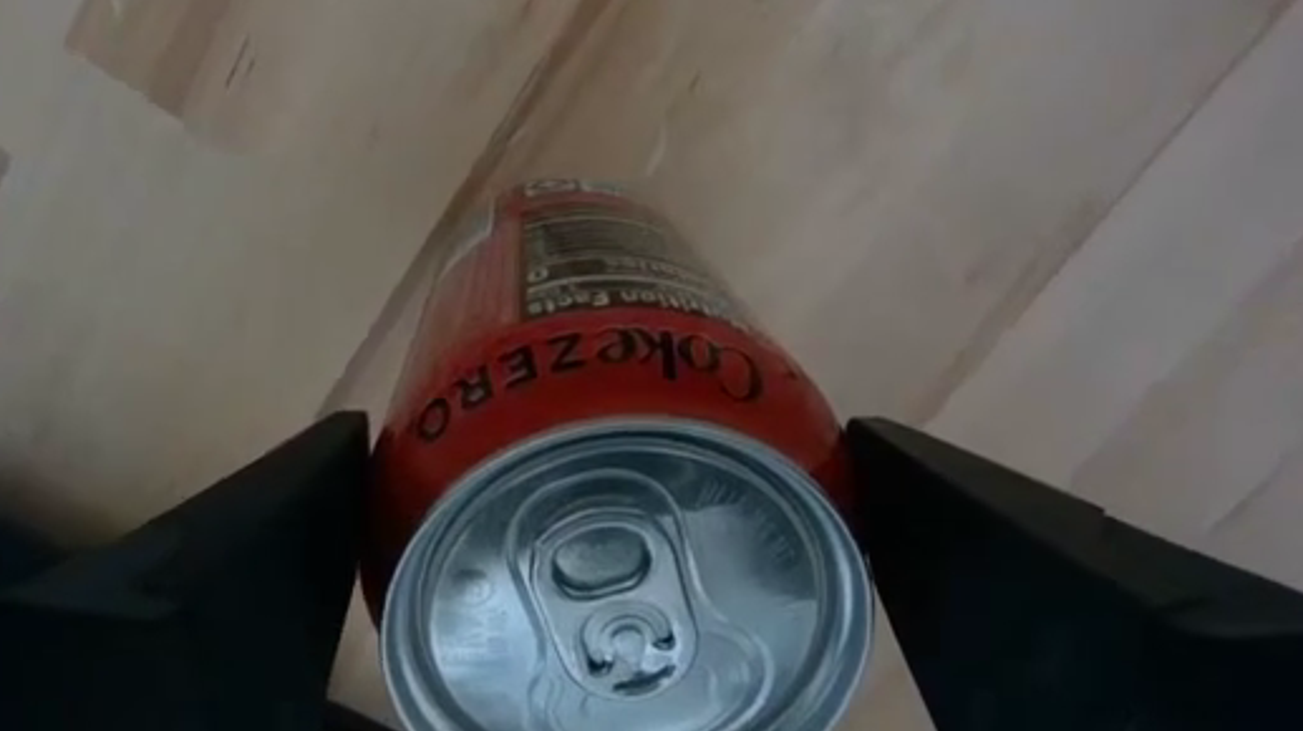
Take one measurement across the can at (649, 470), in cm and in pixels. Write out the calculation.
Actual size ≈ 5.5 cm
Edges: (371, 470), (848, 470)
Apparent size = 848 − 371 = 477 px
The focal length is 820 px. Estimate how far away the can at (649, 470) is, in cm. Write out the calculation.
Depth = focal length × actual size ÷ apparent size = 820 × 5.5 ÷ 477 = 9.5 cm
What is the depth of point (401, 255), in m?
0.19
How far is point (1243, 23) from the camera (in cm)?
17.7
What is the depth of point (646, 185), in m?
0.19
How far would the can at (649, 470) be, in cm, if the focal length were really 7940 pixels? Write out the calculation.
Depth = focal length × actual size ÷ apparent size = 7940 × 5.5 ÷ 477 = 91.6 cm
